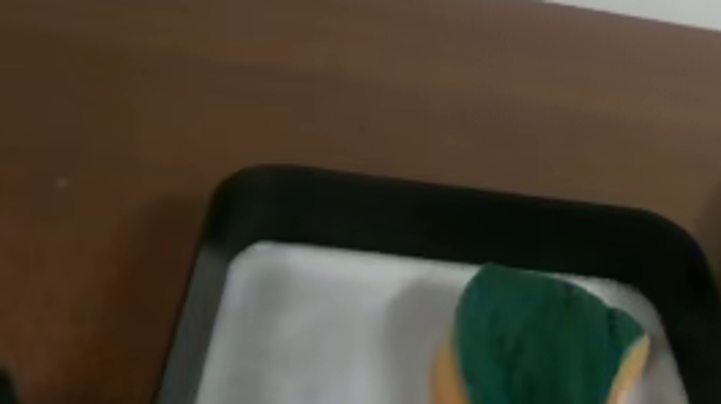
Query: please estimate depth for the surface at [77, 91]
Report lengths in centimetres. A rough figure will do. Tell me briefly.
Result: Approximately 45 cm.
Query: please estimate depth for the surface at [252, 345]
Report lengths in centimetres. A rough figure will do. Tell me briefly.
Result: Approximately 33 cm.
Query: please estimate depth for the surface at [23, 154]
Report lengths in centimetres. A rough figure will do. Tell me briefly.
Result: Approximately 40 cm.
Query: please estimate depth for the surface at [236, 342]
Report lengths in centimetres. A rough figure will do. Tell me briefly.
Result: Approximately 33 cm.
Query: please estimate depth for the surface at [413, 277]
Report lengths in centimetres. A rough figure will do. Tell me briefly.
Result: Approximately 37 cm.
